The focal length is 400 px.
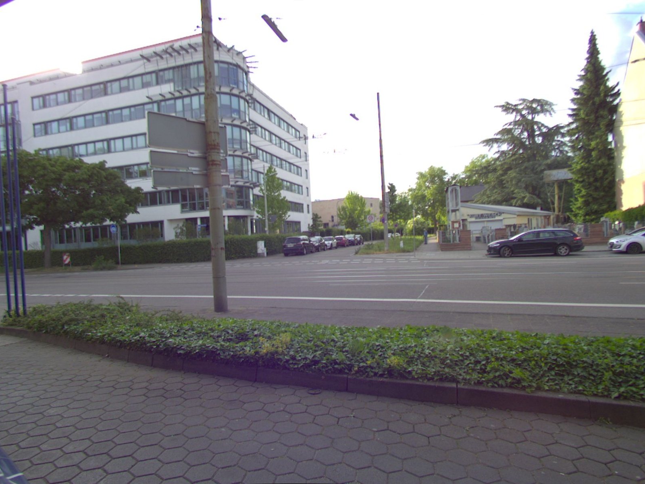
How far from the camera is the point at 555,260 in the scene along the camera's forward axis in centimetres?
2017

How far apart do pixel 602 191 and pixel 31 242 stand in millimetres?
62513

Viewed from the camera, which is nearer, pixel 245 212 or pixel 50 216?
pixel 50 216

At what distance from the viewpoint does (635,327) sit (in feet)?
21.3

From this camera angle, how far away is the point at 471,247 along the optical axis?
94.2ft

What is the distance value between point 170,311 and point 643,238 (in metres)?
24.0

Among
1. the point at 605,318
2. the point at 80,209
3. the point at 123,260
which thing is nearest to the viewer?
the point at 605,318

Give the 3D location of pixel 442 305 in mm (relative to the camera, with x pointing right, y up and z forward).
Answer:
(2791, -1449, 9600)

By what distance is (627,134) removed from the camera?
35.8 meters

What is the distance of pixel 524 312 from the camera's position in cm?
850

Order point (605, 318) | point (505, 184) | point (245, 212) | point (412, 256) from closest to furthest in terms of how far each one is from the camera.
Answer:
point (605, 318) → point (412, 256) → point (245, 212) → point (505, 184)

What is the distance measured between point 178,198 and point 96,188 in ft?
36.9

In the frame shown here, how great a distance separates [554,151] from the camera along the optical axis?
74.2m

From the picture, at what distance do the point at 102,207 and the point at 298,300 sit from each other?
25185 millimetres

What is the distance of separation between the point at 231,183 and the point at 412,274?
9.02m

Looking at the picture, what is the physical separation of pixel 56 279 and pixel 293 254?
17.1 m

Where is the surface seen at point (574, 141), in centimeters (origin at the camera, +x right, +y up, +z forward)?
(2483, 965, 4116)

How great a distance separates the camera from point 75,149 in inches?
1776

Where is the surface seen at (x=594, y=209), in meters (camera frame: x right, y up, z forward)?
(25.91, 3.04, 40.01)

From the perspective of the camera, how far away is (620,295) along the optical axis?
9.77m

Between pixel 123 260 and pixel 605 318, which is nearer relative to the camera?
pixel 605 318

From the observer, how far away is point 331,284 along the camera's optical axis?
47.2 ft

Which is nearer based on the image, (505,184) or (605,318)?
(605,318)
